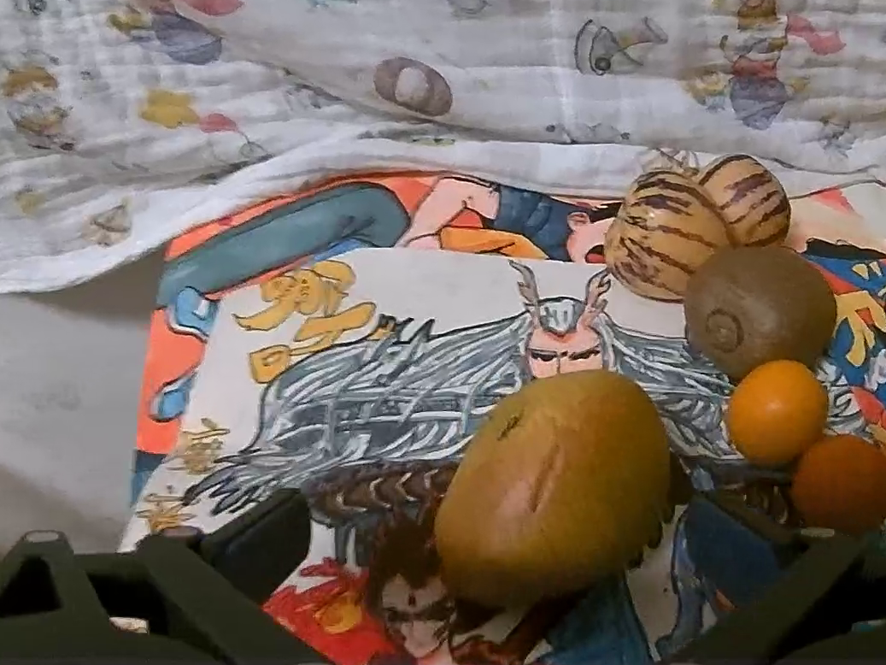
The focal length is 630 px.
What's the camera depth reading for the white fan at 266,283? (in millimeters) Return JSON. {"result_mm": null}
